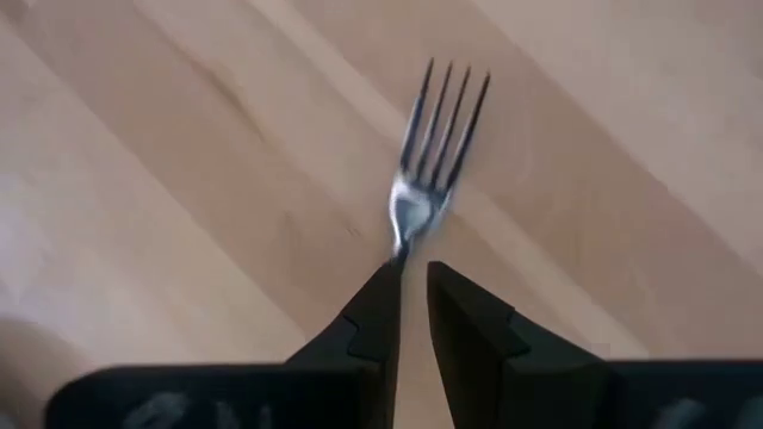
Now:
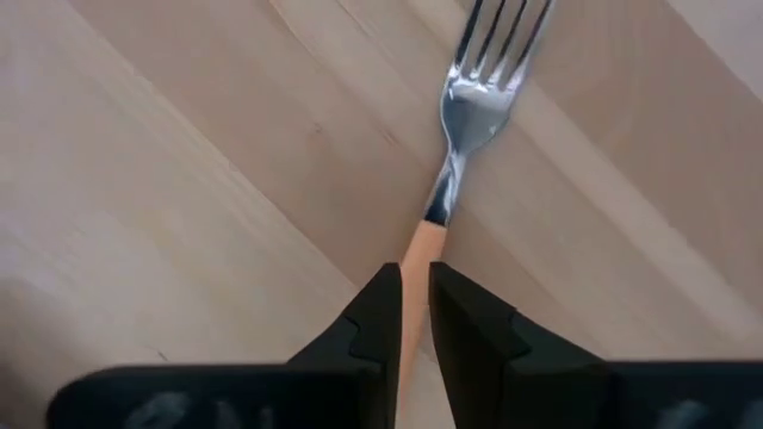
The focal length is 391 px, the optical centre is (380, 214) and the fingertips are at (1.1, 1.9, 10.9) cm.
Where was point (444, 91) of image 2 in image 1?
[392, 187]
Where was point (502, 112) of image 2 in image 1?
[440, 201]
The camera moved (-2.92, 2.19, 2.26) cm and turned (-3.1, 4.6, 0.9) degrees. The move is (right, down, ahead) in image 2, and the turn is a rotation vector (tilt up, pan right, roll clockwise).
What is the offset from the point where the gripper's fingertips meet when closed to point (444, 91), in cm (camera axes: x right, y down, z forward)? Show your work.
Match in image 1: (392, 187)
Lens distortion: small
Corrected for the turn = (392, 187) rotated by (3.1, -4.6, -0.9) degrees = (360, 166)
Disparity in x = 360 - 444 = -84 px
Pixels from centre = 360 - 380 = -20 px
Depth = (focal length * move right - pixels from centre * move ahead) / disparity = (391 * (-2.92) - (-20) * 2.26) / (-84) = (-1141.72 - (-45.2)) / (-84) = -1096.52 / (-84) = 13.1 cm
Right of the camera = (x - centre x) * depth / focal length = (444 - 380) * 13.1 / 391 = 2.1 cm
Down from the camera = (y - centre y) * depth / focal length = (91 - 214) * 13.1 / 391 = -4.1 cm
From the fingertips = (right, down, depth) - fingertips = (2.1, -4.1, 13.1) - (1.1, 1.9, 10.9) = (1.0, -6.0, 2.2) cm
If I closed now, would that point be between the fingertips? no
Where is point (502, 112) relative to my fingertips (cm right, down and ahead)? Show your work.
Match in image 1: (440, 201)
Lens distortion: small
Corrected for the turn = (440, 201) rotated by (3.1, -4.6, -0.9) degrees = (408, 179)
Disparity in x = 408 - 502 = -94 px
Pixels from centre = 408 - 380 = 28 px
Depth = (focal length * move right - pixels from centre * move ahead) / disparity = (391 * (-2.92) - 28 * 2.26) / (-94) = (-1141.72 - 63.28) / (-94) = -1205 / (-94) = 12.8 cm
Right of the camera = (x - centre x) * depth / focal length = (502 - 380) * 12.8 / 391 = 4.0 cm
Down from the camera = (y - centre y) * depth / focal length = (112 - 214) * 12.8 / 391 = -3.3 cm
From the fingertips = (right, down, depth) - fingertips = (4.0, -3.3, 12.8) - (1.1, 1.9, 10.9) = (2.9, -5.2, 1.9) cm
If I closed now, would that point be between the fingertips? no
